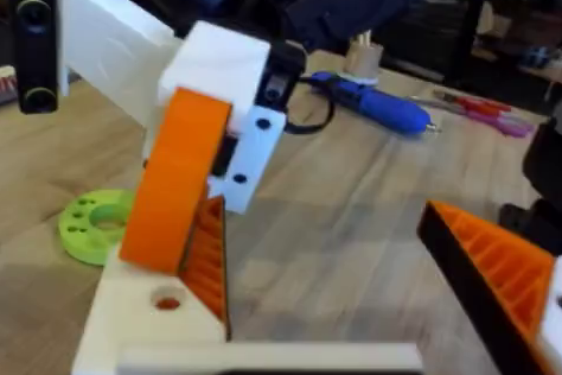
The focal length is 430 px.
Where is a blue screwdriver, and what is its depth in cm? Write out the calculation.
Pixel: (388, 109)
Edges: (330, 89), (436, 129)
Size in pixels = sqrt((436 - 330)^2 + (129 - 89)^2) = 113 px
Physical size ≈ 17.8 cm
Depth = focal length * physical size / size in pixels = 430 * 17.8 / 113 = 67.7 cm
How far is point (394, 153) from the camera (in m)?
0.61
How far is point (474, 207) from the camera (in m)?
0.52
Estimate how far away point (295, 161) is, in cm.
55.4
